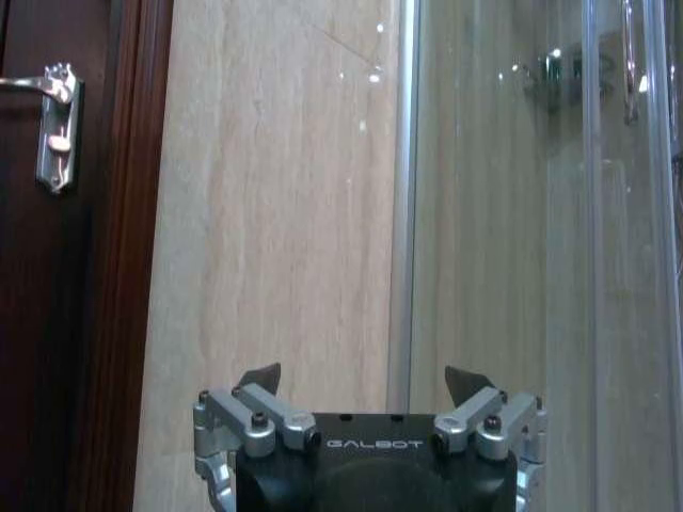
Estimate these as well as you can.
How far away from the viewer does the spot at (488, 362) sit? Approximately 0.612 m.
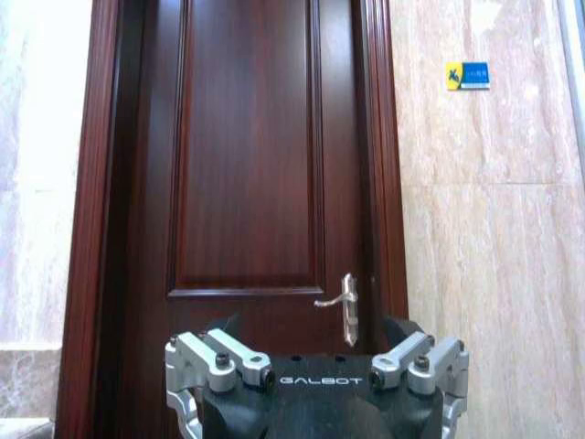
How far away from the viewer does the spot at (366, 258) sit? Approximately 0.792 m.
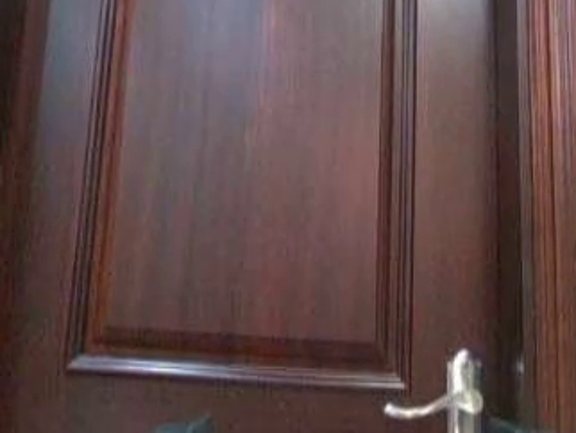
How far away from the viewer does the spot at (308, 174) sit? Approximately 0.757 m.
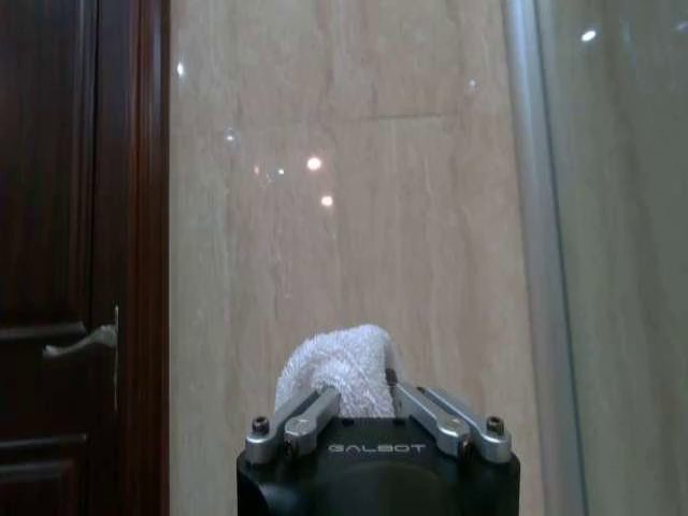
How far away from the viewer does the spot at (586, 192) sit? Approximately 0.441 m.
